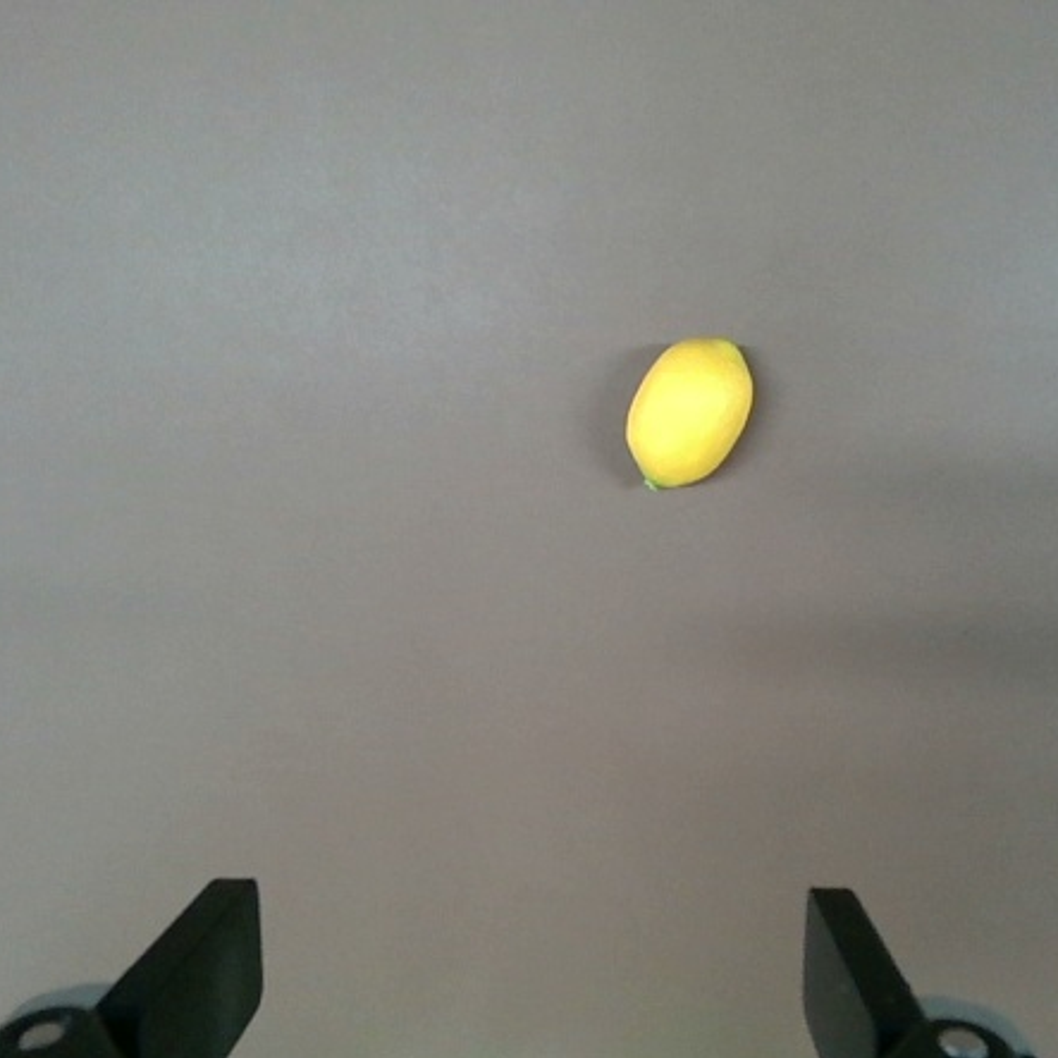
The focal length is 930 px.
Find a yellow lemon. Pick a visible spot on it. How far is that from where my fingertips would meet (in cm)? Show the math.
Where the fingertips would meet: at (534, 933), depth ≈ 16.4 cm
Yellow lemon: at (689, 411), depth ≈ 50.5 cm
Forward = object depth - fingertip depth = 50.5 - 16.4 = 34.1 cm
Right of the fingertips ≈ 6.3 cm
Down from the fingertips ≈ -15.6 cm
Distance = sqrt(forward^2 + right^2 + down^2) = sqrt(34.1^2 + 6.3^2 + (-15.6)^2) = 38.0 cm
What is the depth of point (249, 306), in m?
0.564
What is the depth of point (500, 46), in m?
0.519
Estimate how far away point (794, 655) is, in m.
0.592
